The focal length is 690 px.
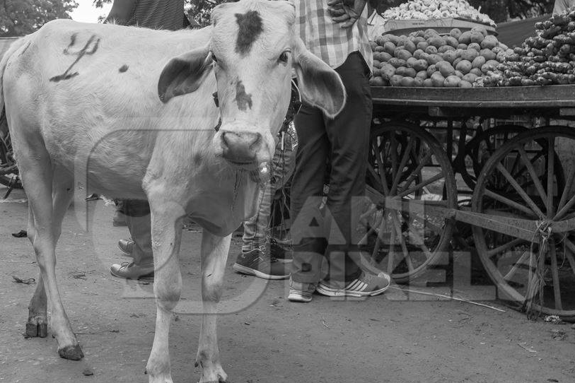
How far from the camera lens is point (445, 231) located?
508 cm

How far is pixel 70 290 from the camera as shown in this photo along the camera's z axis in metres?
4.76

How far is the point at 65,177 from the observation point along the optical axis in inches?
154

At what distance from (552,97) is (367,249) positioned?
2.30m

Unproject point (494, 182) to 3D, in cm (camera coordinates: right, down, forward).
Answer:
(172, -7, 572)

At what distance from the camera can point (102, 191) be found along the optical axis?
362 cm

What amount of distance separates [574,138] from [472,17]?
6.35ft

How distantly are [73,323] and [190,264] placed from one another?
1.75m

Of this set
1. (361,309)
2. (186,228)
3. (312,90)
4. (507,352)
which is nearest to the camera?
(312,90)

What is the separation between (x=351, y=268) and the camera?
5030mm

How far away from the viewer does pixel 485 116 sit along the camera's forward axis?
16.0 feet

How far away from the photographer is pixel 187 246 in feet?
21.1

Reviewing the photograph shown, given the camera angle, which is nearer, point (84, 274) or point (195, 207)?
point (195, 207)

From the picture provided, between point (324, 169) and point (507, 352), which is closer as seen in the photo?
point (507, 352)

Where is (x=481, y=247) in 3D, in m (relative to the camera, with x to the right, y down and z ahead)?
(1.39, 0.40, 4.91)

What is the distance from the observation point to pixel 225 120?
2618 mm

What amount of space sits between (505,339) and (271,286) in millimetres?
1817

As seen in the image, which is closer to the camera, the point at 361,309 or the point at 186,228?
the point at 361,309

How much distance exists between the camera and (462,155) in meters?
5.51

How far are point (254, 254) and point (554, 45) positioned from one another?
2709mm

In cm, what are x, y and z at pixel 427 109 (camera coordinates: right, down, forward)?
(103, -60, 507)

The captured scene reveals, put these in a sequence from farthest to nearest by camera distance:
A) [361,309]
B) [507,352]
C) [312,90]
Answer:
[361,309], [507,352], [312,90]

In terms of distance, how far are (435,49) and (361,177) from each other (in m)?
1.22
